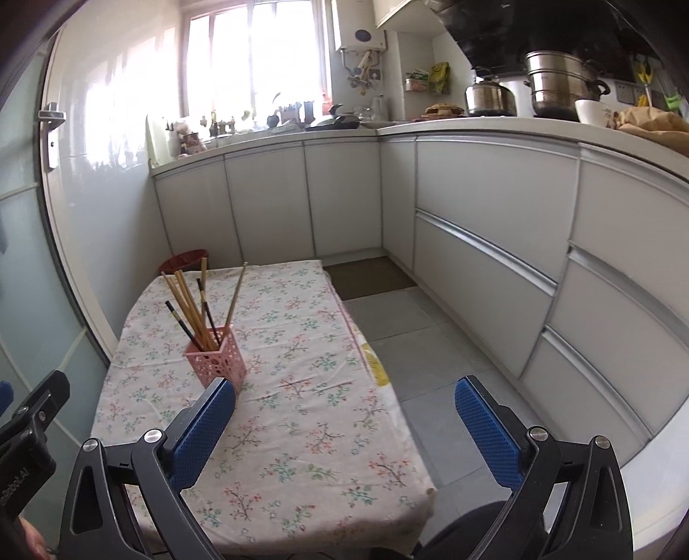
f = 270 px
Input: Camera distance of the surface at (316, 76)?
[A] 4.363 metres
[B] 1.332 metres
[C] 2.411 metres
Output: [B] 1.332 metres
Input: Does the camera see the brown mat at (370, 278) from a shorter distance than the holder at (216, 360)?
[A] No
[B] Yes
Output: [A] No
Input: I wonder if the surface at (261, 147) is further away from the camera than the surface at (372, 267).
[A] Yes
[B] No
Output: [B] No
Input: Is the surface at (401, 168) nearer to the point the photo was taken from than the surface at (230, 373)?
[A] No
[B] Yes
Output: [A] No
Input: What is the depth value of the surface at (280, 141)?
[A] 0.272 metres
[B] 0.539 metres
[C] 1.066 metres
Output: [C] 1.066 metres
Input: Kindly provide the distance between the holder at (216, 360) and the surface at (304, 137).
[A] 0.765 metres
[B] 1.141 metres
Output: [B] 1.141 metres
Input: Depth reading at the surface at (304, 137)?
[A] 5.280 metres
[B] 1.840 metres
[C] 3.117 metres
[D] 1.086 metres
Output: [D] 1.086 metres
